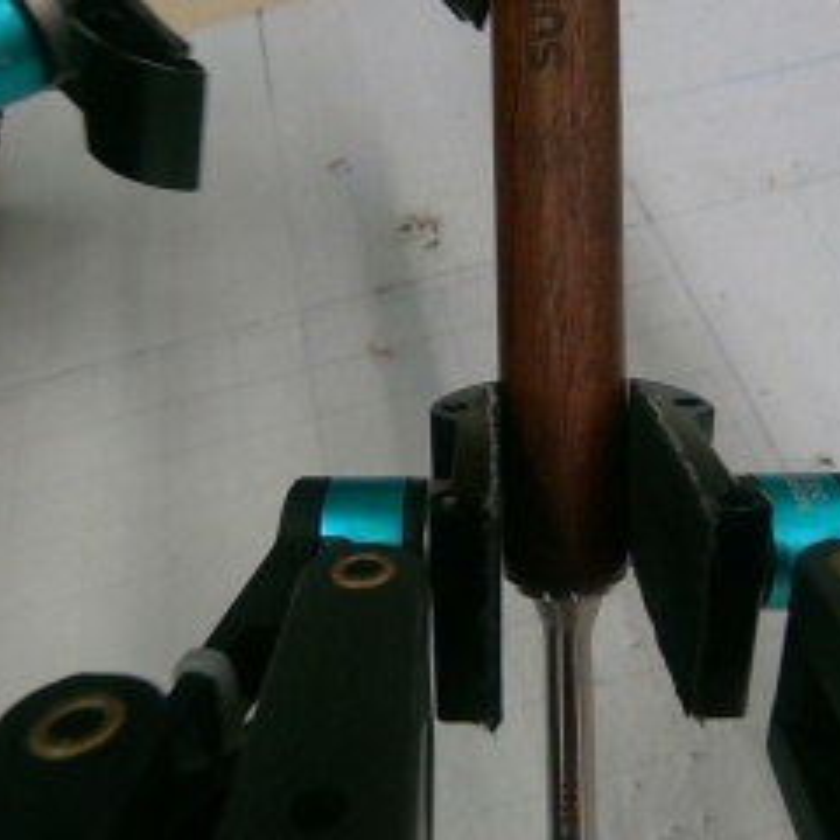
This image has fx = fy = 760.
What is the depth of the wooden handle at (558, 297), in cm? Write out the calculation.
True span ≈ 1.5 cm
Edges: (497, 299), (619, 297)
Apparent span = √((619 - 497)² + (299 - 297)²) = 122 px
Distance from the camera = focal length · true span / apparent span = 760 · 1.5 / 122 = 9.3 cm
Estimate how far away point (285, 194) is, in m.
0.295
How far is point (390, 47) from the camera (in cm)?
34.2
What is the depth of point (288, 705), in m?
0.052
